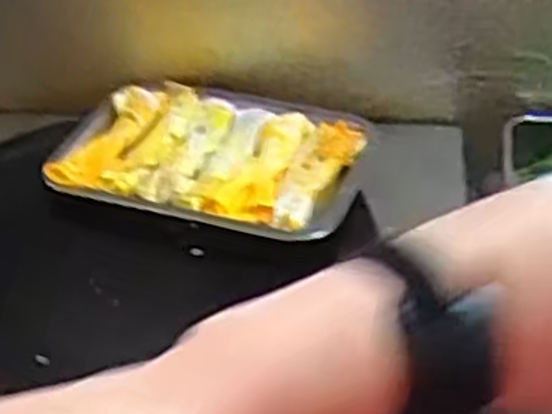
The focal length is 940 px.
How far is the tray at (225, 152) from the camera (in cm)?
80.6
